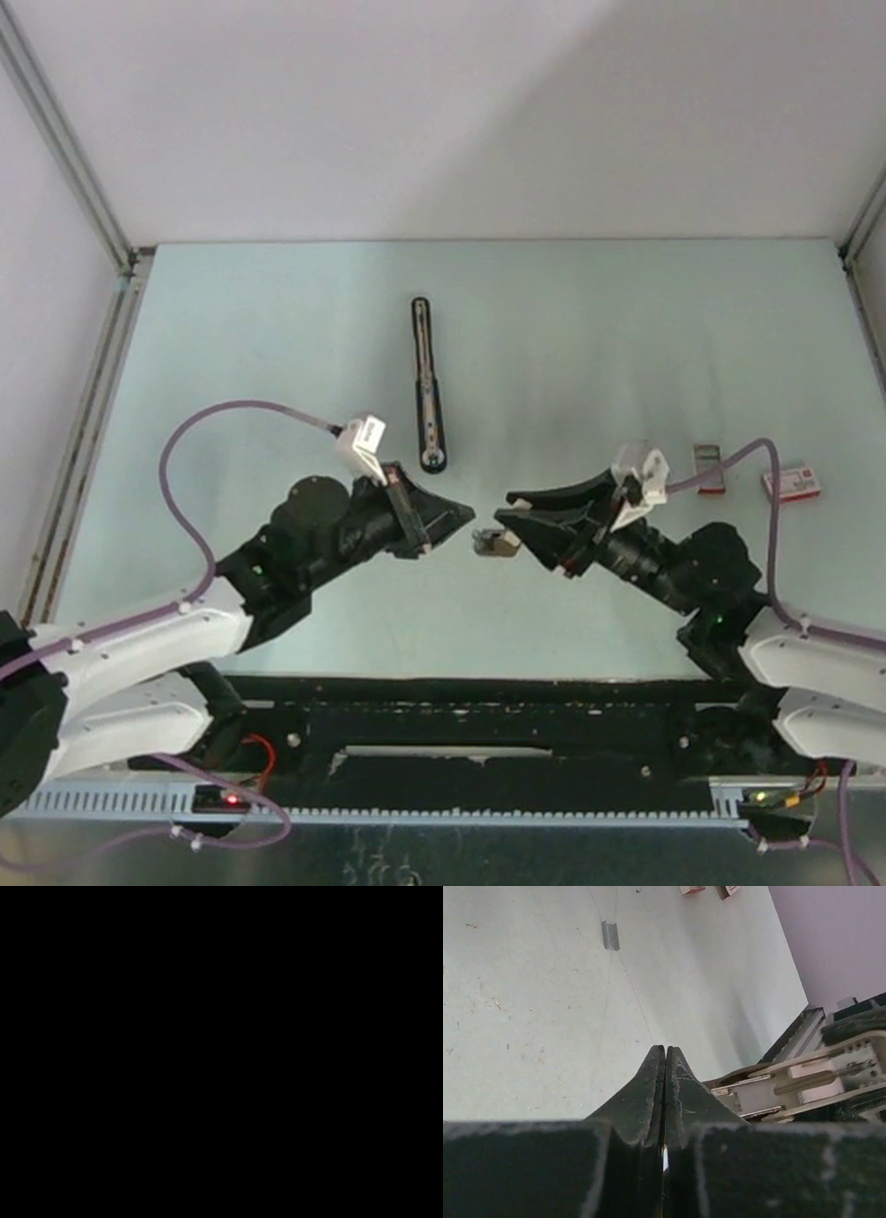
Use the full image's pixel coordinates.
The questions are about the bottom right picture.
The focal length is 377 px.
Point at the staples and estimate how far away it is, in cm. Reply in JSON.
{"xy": [610, 935], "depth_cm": 34.6}
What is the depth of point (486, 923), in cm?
25.8
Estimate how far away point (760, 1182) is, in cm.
3.1
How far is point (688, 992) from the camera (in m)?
0.42
